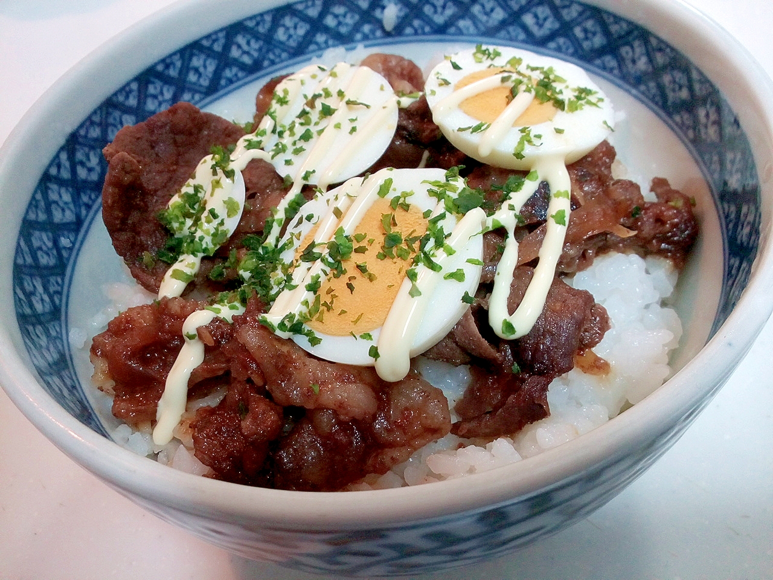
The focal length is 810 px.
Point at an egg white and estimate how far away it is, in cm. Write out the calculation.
Position in the image: (441, 294)
Edge pixels: (372, 364), (391, 168)
Size in the image = √((391 - 372)² + (364 - 168)²) = 197 px
Physical size ≈ 3.9 cm
Depth = focal length × physical size / size in the image = 810 × 3.9 / 197 = 16.0 cm
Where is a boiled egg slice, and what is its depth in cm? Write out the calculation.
Position in the image: (380, 267)
Edge pixels: (296, 342), (468, 190)
Size in the image = √((468 - 296)² + (342 - 190)²) = 230 px
Physical size ≈ 4.7 cm
Depth = focal length × physical size / size in the image = 810 × 4.7 / 230 = 16.6 cm
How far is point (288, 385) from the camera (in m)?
0.158
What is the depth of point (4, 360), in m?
0.145
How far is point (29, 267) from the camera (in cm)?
17.5
